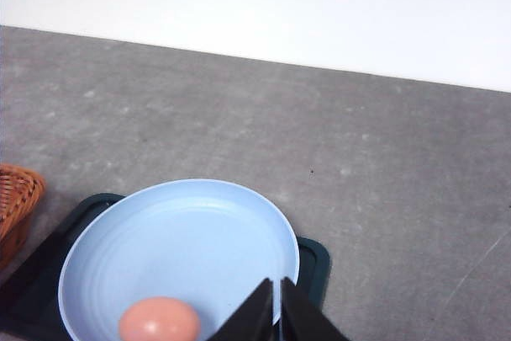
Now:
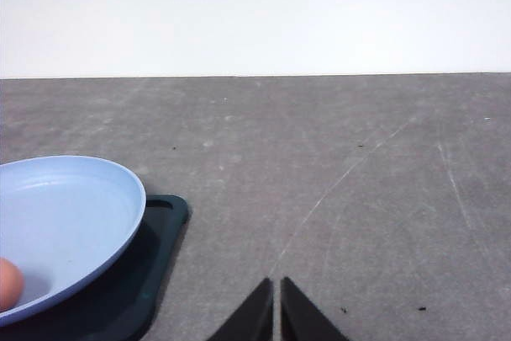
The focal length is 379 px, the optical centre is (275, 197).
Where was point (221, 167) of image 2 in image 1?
[359, 208]
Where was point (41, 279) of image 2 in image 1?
[208, 318]
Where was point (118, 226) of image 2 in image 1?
[270, 273]
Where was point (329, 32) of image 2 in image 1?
[493, 43]
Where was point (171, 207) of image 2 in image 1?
[314, 257]
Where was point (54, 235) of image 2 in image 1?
[213, 267]
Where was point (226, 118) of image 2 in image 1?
[363, 137]
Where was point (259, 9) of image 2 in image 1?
[418, 9]
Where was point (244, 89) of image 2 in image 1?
[383, 96]
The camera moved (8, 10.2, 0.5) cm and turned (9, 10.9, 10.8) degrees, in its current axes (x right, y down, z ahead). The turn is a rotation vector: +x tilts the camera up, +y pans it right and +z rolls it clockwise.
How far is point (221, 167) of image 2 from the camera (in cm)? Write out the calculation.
Same point in image 1: (359, 208)
Lens distortion: small
Corrected for the turn = (359, 208) rotated by (-9, -10.9, -10.8) degrees = (293, 258)
Disparity in y = 258 - 167 = 91 px
Pixels from centre = 258 - 197 = 61 px
Depth = (focal length · move down - pixels from centre · move ahead) / disparity = (379 · 10.2 - 61 · 0.5) / 91 = (3865.8 - 30.5) / 91 = 3835.3 / 91 = 42.1 cm
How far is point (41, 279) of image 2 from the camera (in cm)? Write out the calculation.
Same point in image 1: (208, 318)
Lens distortion: small
Corrected for the turn = (208, 318) rotated by (-9, -10.9, -10.8) degrees = (156, 415)
Disparity in y = 415 - 279 = 136 px
Pixels from centre = 415 - 197 = 218 px
Depth = (focal length · move down - pixels from centre · move ahead) / disparity = (379 · 10.2 - 218 · 0.5) / 136 = (3865.8 - 109) / 136 = 3756.8 / 136 = 27.6 cm
